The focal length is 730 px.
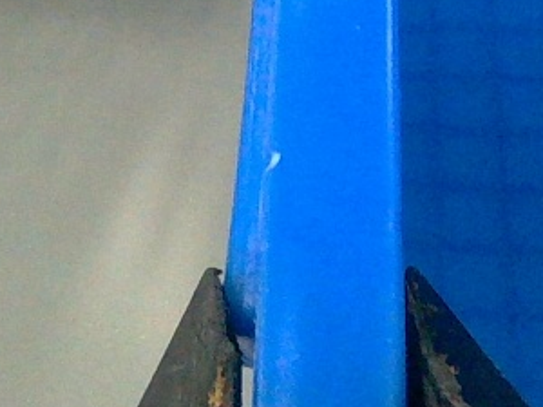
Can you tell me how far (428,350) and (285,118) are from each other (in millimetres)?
30

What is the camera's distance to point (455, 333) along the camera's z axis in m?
0.082

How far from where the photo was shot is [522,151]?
9.84 inches

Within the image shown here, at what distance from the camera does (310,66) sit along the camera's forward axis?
89 mm

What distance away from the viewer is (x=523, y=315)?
0.756 ft

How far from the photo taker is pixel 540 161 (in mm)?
248

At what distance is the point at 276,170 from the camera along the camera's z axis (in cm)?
8.4

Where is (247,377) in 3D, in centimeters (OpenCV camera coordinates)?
(-0.3, 2.0, 8.6)

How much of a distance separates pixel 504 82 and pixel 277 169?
0.197m

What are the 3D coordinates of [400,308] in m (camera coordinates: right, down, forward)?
(0.014, 0.011, 0.080)

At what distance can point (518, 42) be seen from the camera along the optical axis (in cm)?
26.4

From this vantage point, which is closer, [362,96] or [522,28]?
[362,96]

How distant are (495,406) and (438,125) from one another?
19.0 centimetres

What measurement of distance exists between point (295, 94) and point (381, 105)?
10 millimetres

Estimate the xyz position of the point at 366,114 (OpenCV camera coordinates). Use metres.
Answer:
(0.011, -0.011, 0.086)

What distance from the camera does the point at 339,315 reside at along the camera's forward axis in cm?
7.8

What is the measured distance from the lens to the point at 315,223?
82 mm

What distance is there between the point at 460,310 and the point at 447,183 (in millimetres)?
42
